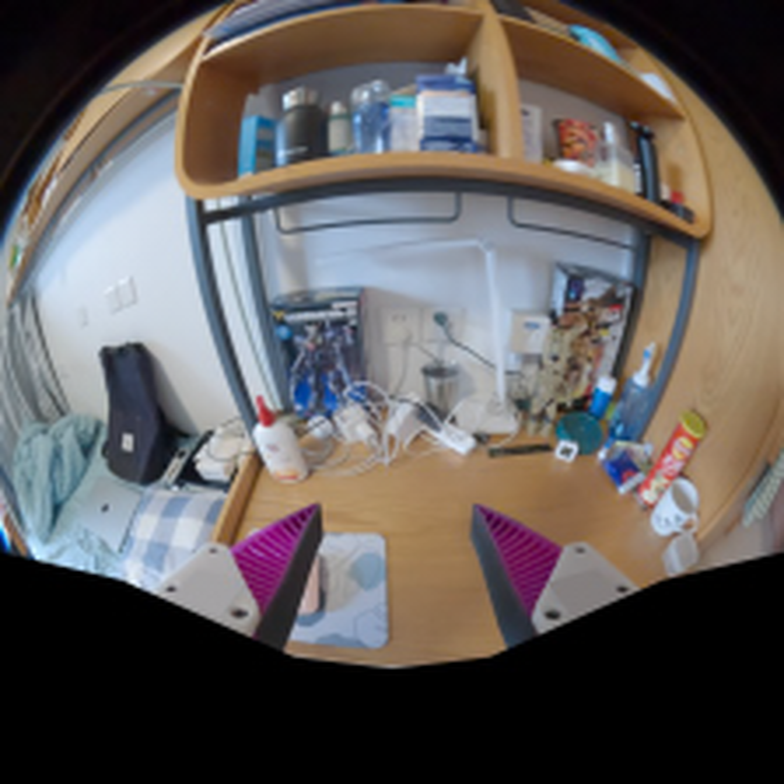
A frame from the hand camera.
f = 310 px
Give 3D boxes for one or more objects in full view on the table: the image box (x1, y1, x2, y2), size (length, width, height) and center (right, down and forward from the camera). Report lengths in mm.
white bottle with red cap: [252, 396, 308, 483]; [92, 27, 178]; [-217, 114, 555] mm
white power strip: [430, 424, 476, 455]; [86, 36, 48]; [132, 107, 639] mm

